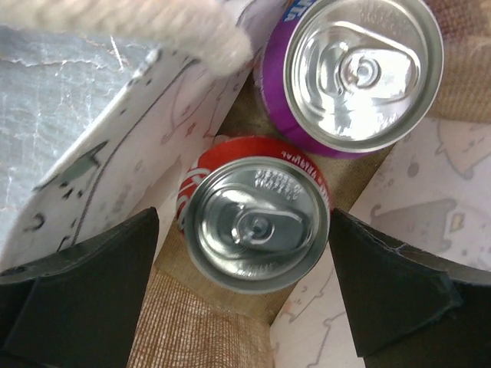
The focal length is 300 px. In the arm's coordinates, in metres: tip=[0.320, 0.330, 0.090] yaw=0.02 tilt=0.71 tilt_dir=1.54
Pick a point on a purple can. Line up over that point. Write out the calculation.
Purple can: pixel (360, 73)
Going straight down, the gripper lands at: (241, 218)
Offset right in the image ≈ 0.038 m
Offset up in the image ≈ 0.062 m
Image right, in the arm's axes = (cos(yaw), sin(yaw)) = (cos(0.02), sin(0.02)) = (1.000, 0.020)
Image up, in the arm's axes = (-sin(yaw), cos(yaw)) = (-0.020, 1.000)
Move = offset right × image right + offset up × image up = 0.038 × (1.000, 0.020) + 0.062 × (-0.020, 1.000) = (0.037, 0.063) m
Target = tip + move = (0.320, 0.330) + (0.037, 0.063) = (0.357, 0.393) m
Length of the move = √(0.037² + 0.063²) = 0.073 m
Lined up before the move (within 0.02 m)? 0.073 ≥ 0.02, so no
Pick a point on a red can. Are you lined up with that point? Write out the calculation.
Red can: pixel (257, 224)
Going straight down, the gripper lands at: (241, 218)
Offset right in the image ≈ 0.004 m
Offset up in the image ≈ 0.010 m
Image right, in the arm's axes = (cos(yaw), sin(yaw)) = (cos(0.02), sin(0.02)) = (1.000, 0.020)
Image up, in the arm's axes = (-sin(yaw), cos(yaw)) = (-0.020, 1.000)
Move = offset right × image right + offset up × image up = 0.004 × (1.000, 0.020) + 0.010 × (-0.020, 1.000) = (0.004, 0.010) m
Target = tip + move = (0.320, 0.330) + (0.004, 0.010) = (0.324, 0.340) m
Length of the move = √(0.004² + 0.010²) = 0.011 m
Lined up (within 0.02 m)? 0.011 < 0.02, so yes
